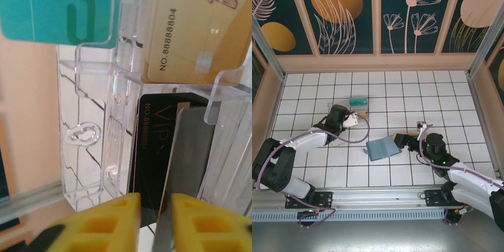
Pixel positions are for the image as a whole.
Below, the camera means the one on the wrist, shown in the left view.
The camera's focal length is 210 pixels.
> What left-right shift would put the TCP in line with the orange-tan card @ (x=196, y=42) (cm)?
1.9 centimetres right
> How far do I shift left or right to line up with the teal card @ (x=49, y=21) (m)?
0.054 metres left
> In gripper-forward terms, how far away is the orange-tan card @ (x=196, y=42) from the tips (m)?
0.038 metres
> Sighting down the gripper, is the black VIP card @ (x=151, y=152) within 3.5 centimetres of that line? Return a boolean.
true
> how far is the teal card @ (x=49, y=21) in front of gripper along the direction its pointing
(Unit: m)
0.048 metres
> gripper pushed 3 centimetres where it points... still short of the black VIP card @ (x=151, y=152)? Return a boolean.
false
